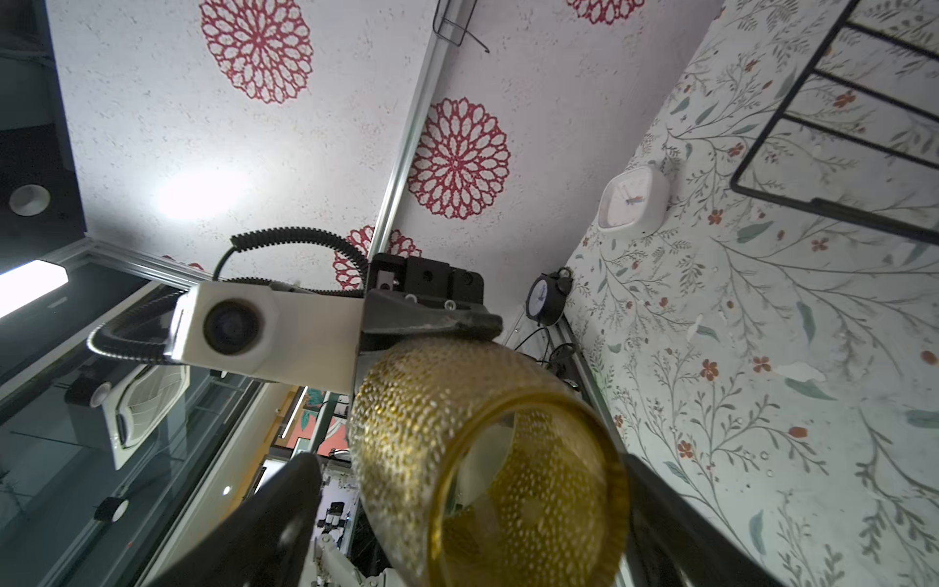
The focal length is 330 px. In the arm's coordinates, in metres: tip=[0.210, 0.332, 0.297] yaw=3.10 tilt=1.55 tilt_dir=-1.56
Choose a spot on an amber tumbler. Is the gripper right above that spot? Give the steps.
Amber tumbler: pixel (458, 417)
Where the gripper would land: (467, 474)
Offset right in the image ~ 0.029 m, after correcting for the viewing angle (in raw pixels, the point is left of the landing spot)
Offset up in the image ~ -0.008 m, after correcting for the viewing angle (in raw pixels, the point is above the landing spot)
Image right, in the arm's axes = (cos(yaw), sin(yaw)) = (cos(3.10), sin(3.10)) = (-0.999, 0.042)
Image up, in the arm's axes = (-sin(yaw), cos(yaw)) = (-0.042, -0.999)
Move = offset right * image right + offset up * image up = 0.029 * (-0.999, 0.042) + (-0.008) * (-0.042, -0.999) = (-0.029, 0.009) m
New position = tip + move = (0.210, 0.332) + (-0.029, 0.009) = (0.181, 0.341) m
Length of the move = sqrt((-0.029)**2 + 0.009**2) = 0.030 m
Lined up (within 0.02 m)? 0.030 >= 0.02, so no
